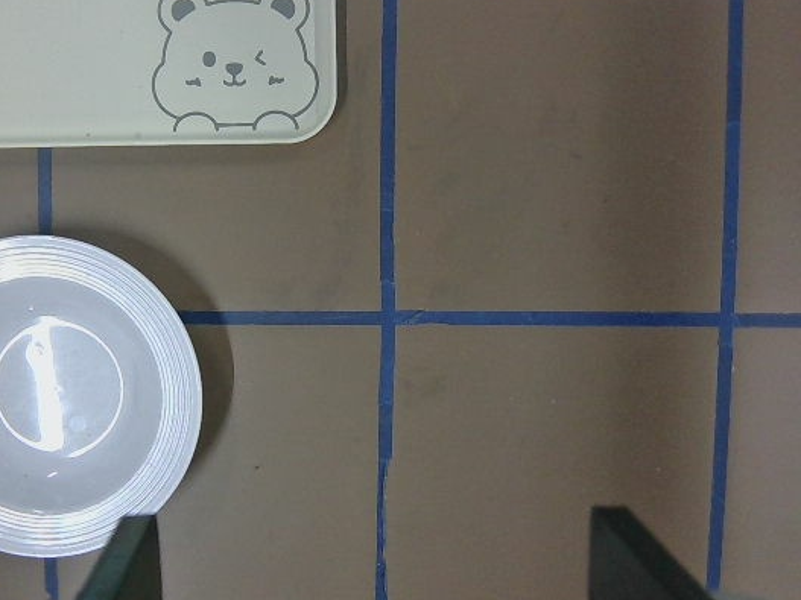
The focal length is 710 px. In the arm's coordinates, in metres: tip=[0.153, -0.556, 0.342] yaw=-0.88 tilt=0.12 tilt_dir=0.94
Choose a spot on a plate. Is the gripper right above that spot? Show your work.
Plate: pixel (43, 404)
Where the gripper would land: (351, 353)
Error right in the picture: about -0.222 m
Error up in the picture: about -0.032 m
Picture right, in the arm's axes = (cos(yaw), sin(yaw)) = (cos(-0.88), sin(-0.88)) = (0.637, -0.771)
Picture up, in the arm's axes = (-sin(yaw), cos(yaw)) = (0.771, 0.637)
Move = error right * picture right + error up * picture up = -0.222 * (0.637, -0.771) + (-0.032) * (0.771, 0.637) = (-0.166, 0.151) m
New position = tip + move = (0.153, -0.556) + (-0.166, 0.151) = (-0.013, -0.405) m
Length of the move = sqrt((-0.166)^2 + 0.151^2) = 0.224 m
Lined up (within 0.02 m)? 0.224 >= 0.02, so no
